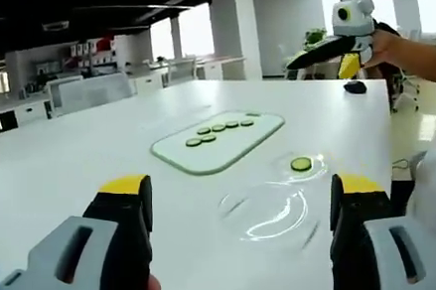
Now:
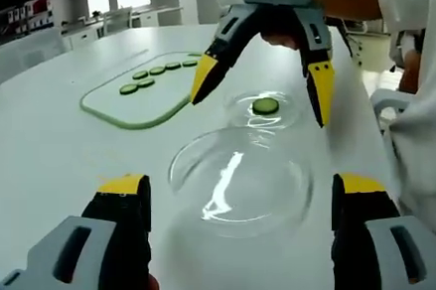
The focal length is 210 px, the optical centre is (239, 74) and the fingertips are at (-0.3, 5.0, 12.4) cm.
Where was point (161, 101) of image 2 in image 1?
[221, 155]
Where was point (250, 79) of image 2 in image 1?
[296, 141]
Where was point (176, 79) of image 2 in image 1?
[234, 137]
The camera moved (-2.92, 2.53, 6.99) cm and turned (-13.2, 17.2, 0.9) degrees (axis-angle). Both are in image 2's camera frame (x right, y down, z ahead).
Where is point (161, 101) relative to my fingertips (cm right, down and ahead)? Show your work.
Match in image 1: (221, 155)
Lens distortion: small
Without the rotation = (221, 155) rotated by (13.2, -17.2, -0.9) degrees = (158, 107)
Shift in y = 107 - 101 = 6 px, too small to triangulate
Depth: about 27.9 cm
Right of the camera: about -11.0 cm
Down from the camera: about 3.9 cm
Offset = (right, down, depth) - fingertips = (-11.0, 3.9, 27.9) - (-0.3, 5.0, 12.4) = (-10.7, -1.1, 15.5) cm
Between the fingers? no
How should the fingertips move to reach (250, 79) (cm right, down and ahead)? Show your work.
Match in image 1: (296, 141)
Lens distortion: too large to triangulate
Depth: about 34.6 cm
Right of the camera: about 1.8 cm
Down from the camera: about 1.0 cm
Offset = (right, down, depth) - fingertips = (1.8, 1.0, 34.6) - (-0.3, 5.0, 12.4) = (2.1, -4.0, 22.2) cm
Between the fingers? no
